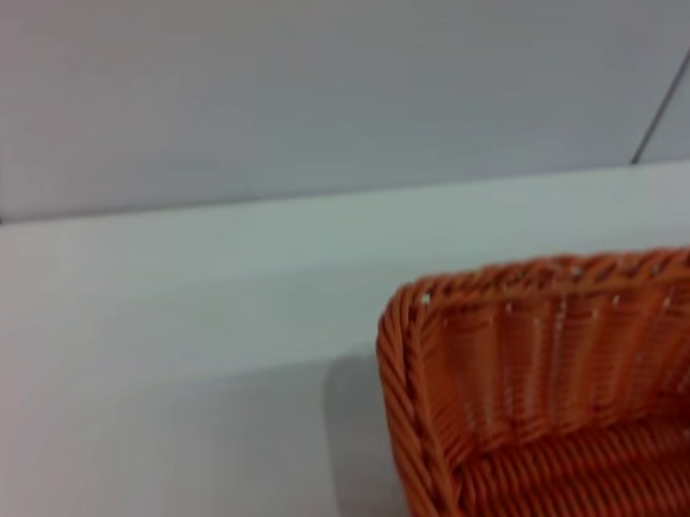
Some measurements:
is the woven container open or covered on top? Open on top.
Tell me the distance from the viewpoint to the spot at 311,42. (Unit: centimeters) 41.8 centimeters
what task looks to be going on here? Unclear, maybe picking from or placing into a container.
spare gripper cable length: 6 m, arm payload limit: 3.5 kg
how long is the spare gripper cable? The spare gripper cable is 6 m long.
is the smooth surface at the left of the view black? No, it's whitish.
